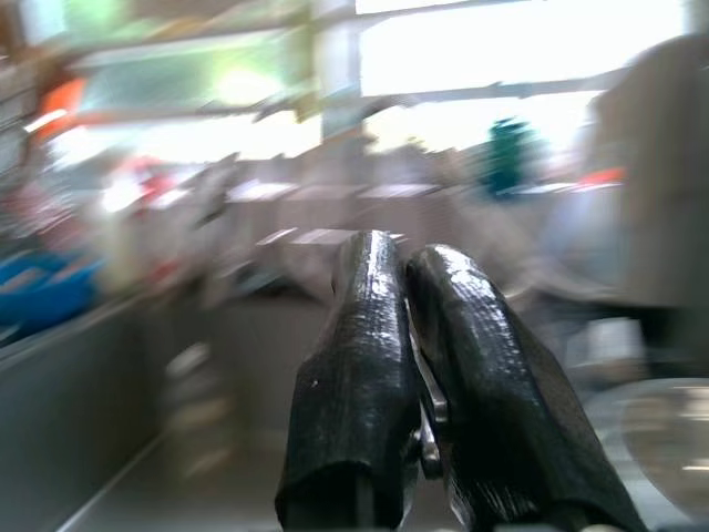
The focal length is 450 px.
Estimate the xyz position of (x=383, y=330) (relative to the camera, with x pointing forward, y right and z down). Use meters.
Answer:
(0.064, 0.004, 0.010)

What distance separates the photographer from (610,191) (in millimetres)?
412

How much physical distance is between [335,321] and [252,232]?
2.084ft

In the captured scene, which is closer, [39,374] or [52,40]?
[39,374]

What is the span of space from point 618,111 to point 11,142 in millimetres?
808

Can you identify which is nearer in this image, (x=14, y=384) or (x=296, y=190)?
(x=14, y=384)

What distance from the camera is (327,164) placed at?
622 mm

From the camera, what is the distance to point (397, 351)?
0.200 ft

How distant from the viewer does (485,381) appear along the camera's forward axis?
0.058 m

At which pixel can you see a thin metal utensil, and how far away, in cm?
(435, 394), 6.7 cm

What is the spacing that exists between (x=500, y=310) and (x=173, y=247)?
0.655 metres

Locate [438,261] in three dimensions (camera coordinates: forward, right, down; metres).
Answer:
(0.085, 0.016, 0.000)

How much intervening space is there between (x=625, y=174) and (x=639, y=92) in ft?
0.241

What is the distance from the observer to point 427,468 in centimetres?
6.5

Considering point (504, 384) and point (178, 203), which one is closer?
point (504, 384)

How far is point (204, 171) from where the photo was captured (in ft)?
2.337

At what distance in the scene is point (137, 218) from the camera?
2.172ft

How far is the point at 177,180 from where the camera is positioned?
70.8cm
